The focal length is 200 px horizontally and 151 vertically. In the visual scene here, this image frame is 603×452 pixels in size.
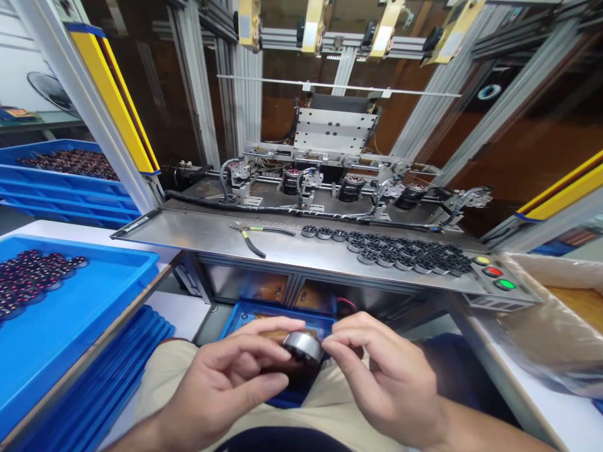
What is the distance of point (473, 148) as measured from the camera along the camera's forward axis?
76.5cm

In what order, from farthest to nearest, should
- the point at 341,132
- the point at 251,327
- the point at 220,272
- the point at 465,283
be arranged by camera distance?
the point at 220,272, the point at 341,132, the point at 465,283, the point at 251,327

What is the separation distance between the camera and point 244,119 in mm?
1030

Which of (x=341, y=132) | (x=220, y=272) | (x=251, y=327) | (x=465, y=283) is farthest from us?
(x=220, y=272)

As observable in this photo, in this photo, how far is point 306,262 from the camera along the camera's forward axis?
1.275 feet

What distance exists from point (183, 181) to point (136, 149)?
0.291 meters

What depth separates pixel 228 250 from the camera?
396 mm

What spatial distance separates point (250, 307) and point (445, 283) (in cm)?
91.9

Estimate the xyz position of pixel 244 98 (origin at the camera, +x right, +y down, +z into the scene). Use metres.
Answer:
(-0.290, -0.844, 0.966)

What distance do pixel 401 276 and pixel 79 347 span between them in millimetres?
591

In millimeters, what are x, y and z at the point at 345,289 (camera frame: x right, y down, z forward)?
(235, 468, 1114)

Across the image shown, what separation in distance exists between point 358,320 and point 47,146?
4.318 feet

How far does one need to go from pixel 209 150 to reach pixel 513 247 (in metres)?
1.030

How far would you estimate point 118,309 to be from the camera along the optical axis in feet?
1.126

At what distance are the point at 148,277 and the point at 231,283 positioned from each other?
701 millimetres

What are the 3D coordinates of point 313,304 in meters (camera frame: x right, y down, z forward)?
(0.064, 0.661, 1.248)

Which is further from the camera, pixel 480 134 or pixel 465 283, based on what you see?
pixel 480 134

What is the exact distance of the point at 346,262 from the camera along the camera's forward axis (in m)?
0.411

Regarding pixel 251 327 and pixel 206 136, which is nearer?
pixel 251 327

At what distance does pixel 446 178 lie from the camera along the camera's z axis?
837mm

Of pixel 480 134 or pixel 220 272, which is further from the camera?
pixel 220 272

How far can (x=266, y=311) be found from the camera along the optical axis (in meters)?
1.020

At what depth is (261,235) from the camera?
44.8 cm
